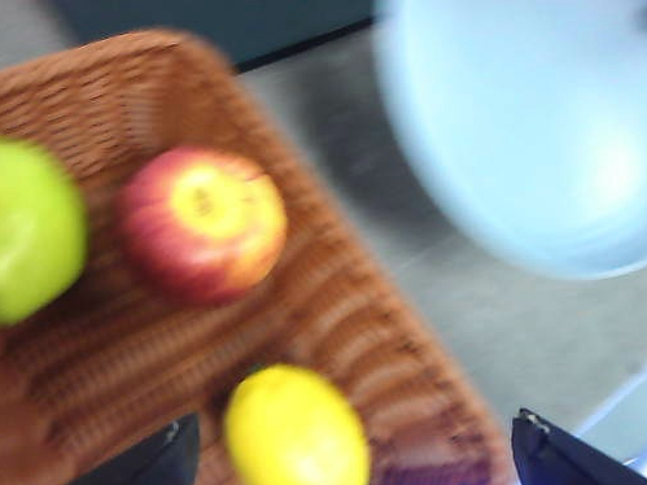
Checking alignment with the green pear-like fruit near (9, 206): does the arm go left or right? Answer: Left.
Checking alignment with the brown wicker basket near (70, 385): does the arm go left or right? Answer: Left.
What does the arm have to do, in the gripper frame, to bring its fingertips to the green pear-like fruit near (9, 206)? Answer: 138 mm left, 29 mm up, 118 mm forward.
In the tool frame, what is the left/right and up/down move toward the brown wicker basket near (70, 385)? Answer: 136 mm left, 59 mm down.
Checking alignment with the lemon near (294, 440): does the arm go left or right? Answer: Left.
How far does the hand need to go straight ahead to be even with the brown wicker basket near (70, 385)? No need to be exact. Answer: 136 mm.
